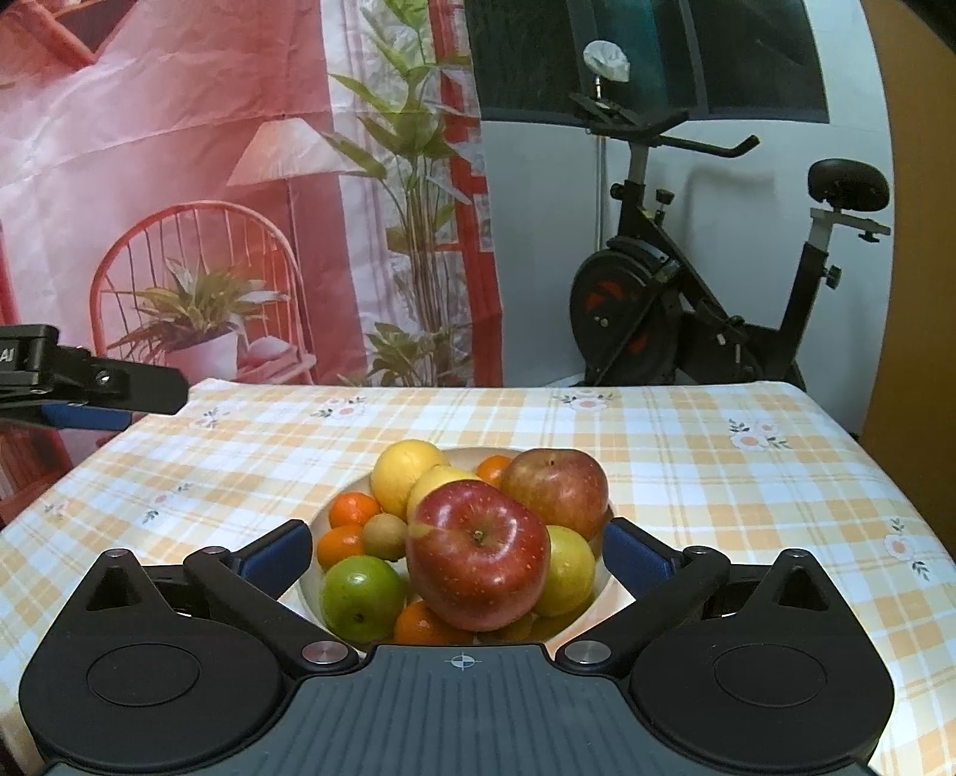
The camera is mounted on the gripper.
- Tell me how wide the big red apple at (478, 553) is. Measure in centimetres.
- That'd be about 6.4 centimetres.
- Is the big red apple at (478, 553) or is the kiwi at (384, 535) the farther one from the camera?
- The farther one is the kiwi.
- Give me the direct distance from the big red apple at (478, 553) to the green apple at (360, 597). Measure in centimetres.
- ~7.0 centimetres
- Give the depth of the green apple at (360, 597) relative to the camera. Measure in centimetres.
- About 19.7 centimetres.
